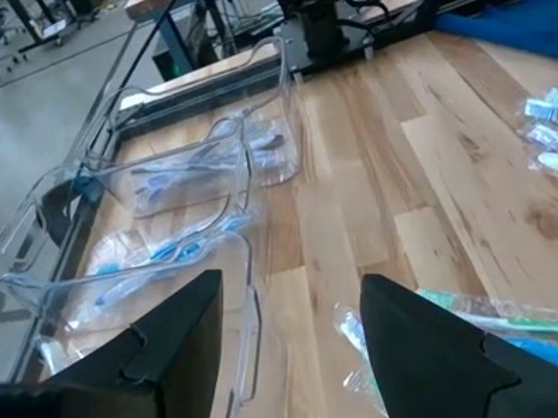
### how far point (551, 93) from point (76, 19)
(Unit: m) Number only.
5.913

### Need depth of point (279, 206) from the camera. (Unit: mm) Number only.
496

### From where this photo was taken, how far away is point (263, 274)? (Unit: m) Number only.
0.431

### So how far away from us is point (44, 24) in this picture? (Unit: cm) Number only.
512.0

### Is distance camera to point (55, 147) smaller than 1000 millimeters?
No.

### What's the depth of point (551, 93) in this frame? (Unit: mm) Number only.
472

